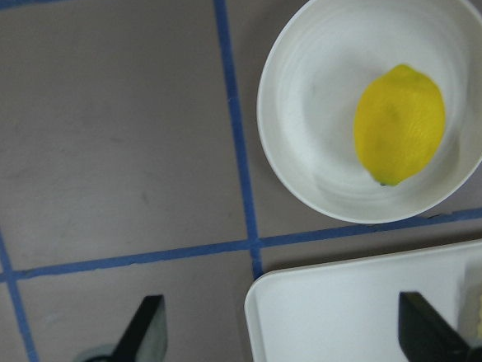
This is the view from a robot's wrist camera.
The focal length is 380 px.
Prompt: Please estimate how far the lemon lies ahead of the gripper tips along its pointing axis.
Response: 12.8cm

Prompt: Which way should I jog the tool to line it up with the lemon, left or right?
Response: right

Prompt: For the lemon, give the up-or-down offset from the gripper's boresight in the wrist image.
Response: 8.3cm up

